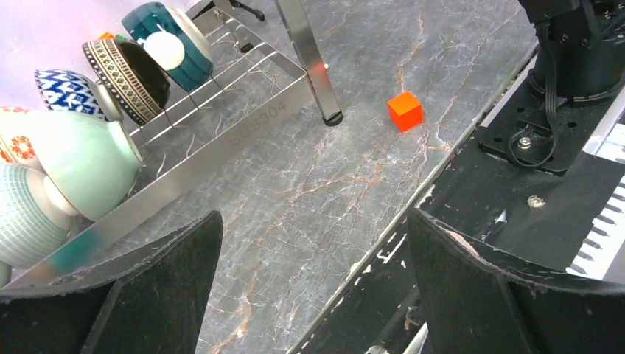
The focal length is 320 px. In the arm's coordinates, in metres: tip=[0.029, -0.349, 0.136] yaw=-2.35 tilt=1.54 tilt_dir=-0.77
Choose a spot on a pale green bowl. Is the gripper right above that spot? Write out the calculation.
Pale green bowl: at (83, 145)
Where the gripper would land: (361, 298)
Error right in the image ~ -0.222 m
Error up in the image ~ 0.122 m
Image right, in the arm's axes = (cos(yaw), sin(yaw)) = (cos(-2.35), sin(-2.35)) = (-0.703, -0.711)
Image up, in the arm's axes = (-sin(yaw), cos(yaw)) = (0.711, -0.703)
Move = error right * image right + error up * image up = -0.222 * (-0.703, -0.711) + 0.122 * (0.711, -0.703) = (0.243, 0.072) m
New position = tip + move = (0.029, -0.349) + (0.243, 0.072) = (0.272, -0.277) m
Distance to move = sqrt(0.243**2 + 0.072**2) = 0.253 m
Lined up (within 0.02 m)? 0.253 >= 0.02, so no
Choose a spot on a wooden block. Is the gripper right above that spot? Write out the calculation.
Wooden block: at (404, 105)
Where the gripper would land: (361, 298)
Error right in the image ~ 0.064 m
Error up in the image ~ 0.170 m
Image right, in the arm's axes = (cos(yaw), sin(yaw)) = (cos(-2.35), sin(-2.35)) = (-0.703, -0.711)
Image up, in the arm's axes = (-sin(yaw), cos(yaw)) = (0.711, -0.703)
Move = error right * image right + error up * image up = 0.064 * (-0.703, -0.711) + 0.170 * (0.711, -0.703) = (0.076, -0.165) m
New position = tip + move = (0.029, -0.349) + (0.076, -0.165) = (0.105, -0.514) m
Distance to move = sqrt(0.076**2 + (-0.165)**2) = 0.182 m
Lined up (within 0.02 m)? 0.182 >= 0.02, so no
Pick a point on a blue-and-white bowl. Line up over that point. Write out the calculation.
Blue-and-white bowl: at (70, 92)
Where the gripper would land: (361, 298)
Error right in the image ~ -0.291 m
Error up in the image ~ 0.219 m
Image right, in the arm's axes = (cos(yaw), sin(yaw)) = (cos(-2.35), sin(-2.35)) = (-0.703, -0.711)
Image up, in the arm's axes = (-sin(yaw), cos(yaw)) = (0.711, -0.703)
Move = error right * image right + error up * image up = -0.291 * (-0.703, -0.711) + 0.219 * (0.711, -0.703) = (0.360, 0.053) m
New position = tip + move = (0.029, -0.349) + (0.360, 0.053) = (0.389, -0.296) m
Distance to move = sqrt(0.360**2 + 0.053**2) = 0.364 m
Lined up before moving (within 0.02 m)? 0.364 >= 0.02, so no
